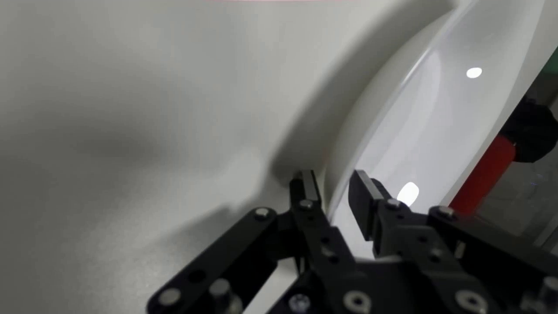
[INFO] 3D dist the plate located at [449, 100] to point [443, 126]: 0.9 in
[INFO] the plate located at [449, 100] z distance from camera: 9.9 in
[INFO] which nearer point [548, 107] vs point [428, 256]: point [428, 256]
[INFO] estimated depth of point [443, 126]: 10.3 in
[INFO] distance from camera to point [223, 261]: 3.8 in
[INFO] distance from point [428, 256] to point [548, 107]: 91.3 in
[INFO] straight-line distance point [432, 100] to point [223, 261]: 8.9 in
